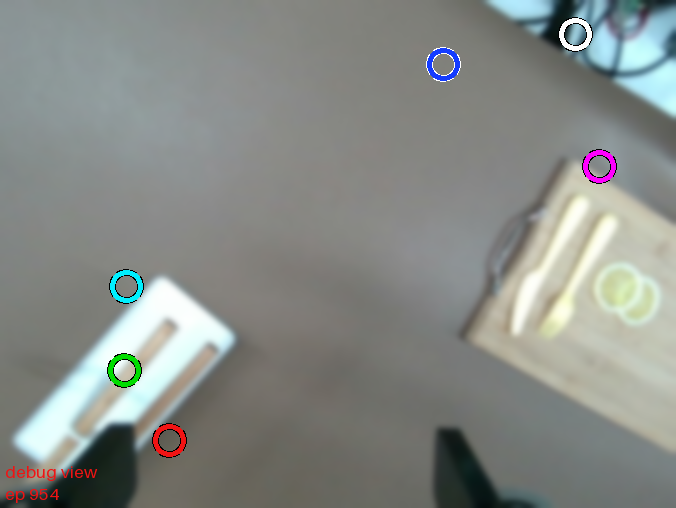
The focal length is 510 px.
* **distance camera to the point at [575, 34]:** 0.582 m.
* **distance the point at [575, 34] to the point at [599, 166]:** 0.150 m.
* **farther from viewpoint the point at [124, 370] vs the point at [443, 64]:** The point at [443, 64].
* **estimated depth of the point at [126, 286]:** 0.522 m.
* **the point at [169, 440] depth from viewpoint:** 0.550 m.
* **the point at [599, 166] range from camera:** 0.598 m.
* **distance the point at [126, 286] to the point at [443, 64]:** 0.410 m.
